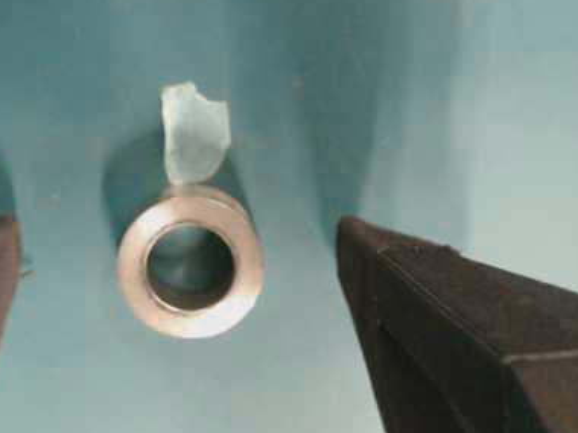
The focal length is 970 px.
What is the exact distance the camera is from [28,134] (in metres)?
0.150

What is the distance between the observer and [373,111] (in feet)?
0.507

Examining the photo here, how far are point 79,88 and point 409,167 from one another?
54 mm

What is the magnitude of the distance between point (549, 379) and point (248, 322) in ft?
0.273

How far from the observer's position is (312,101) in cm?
15.3

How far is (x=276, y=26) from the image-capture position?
150mm

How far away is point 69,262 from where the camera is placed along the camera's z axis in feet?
0.510

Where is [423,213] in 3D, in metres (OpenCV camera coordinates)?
(0.022, -0.001, 0.159)

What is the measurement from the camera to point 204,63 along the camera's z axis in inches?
5.90

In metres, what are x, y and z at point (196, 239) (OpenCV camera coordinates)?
(-0.015, 0.004, 0.156)

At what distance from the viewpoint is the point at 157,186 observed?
0.154 metres

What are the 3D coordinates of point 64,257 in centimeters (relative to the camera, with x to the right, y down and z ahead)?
(-3.6, 0.7, 15.5)

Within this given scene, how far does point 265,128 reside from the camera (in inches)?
6.04

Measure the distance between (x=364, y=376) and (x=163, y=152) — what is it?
51 millimetres

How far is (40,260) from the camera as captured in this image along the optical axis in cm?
15.5

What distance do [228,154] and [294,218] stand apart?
0.049 ft

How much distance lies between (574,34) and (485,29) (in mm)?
14
